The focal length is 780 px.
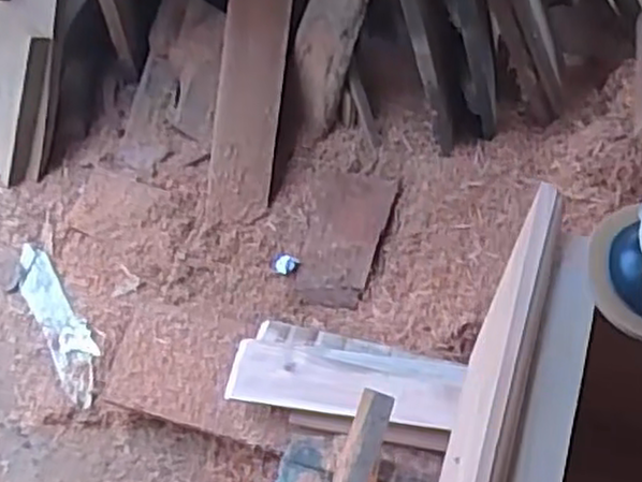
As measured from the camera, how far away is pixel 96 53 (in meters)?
1.47

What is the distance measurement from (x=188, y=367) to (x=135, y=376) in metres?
0.09

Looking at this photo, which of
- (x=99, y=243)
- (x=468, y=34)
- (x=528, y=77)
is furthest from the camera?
(x=99, y=243)

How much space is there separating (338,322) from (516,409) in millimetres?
884

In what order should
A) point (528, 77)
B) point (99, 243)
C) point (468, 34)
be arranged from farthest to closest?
point (99, 243), point (528, 77), point (468, 34)

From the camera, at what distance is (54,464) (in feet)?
4.39

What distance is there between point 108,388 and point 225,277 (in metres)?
0.29

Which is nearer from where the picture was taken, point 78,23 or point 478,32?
point 478,32

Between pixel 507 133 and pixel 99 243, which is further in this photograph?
pixel 99 243

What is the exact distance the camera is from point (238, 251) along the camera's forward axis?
4.785ft

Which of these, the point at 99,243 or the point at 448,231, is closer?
the point at 448,231

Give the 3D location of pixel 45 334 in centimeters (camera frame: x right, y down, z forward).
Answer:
(-48.2, 16.4, 141.1)

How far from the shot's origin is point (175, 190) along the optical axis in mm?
1462

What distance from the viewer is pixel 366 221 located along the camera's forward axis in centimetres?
140.6

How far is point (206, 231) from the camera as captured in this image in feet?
4.76

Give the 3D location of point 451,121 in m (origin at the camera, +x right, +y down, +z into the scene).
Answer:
(0.215, -0.196, 1.267)

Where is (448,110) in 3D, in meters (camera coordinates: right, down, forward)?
(0.204, -0.210, 1.234)

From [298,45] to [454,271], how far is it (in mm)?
489

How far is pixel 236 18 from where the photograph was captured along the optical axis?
1.40 m

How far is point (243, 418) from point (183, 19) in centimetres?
72.0

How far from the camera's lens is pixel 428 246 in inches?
52.40

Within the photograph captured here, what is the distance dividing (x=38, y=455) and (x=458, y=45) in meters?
0.96

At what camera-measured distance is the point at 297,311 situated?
54.60 inches
